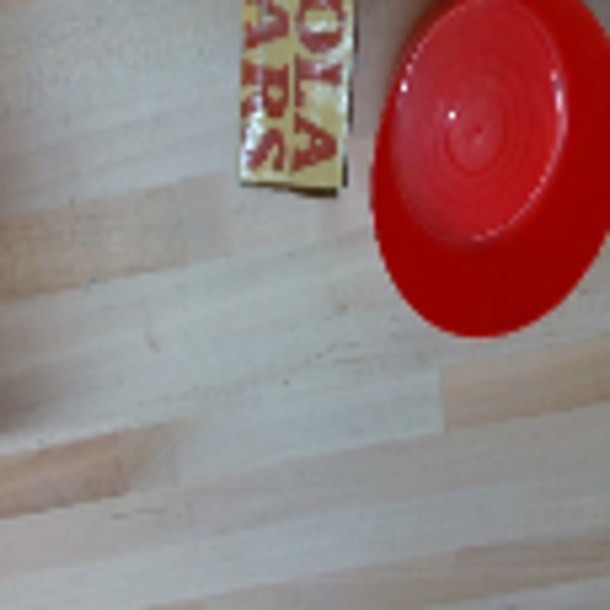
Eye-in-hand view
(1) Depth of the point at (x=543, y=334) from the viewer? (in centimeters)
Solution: 36.6
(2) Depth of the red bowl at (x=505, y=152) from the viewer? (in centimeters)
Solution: 33.8
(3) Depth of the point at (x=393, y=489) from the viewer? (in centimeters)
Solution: 40.2
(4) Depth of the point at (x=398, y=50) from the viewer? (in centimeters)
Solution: 32.1
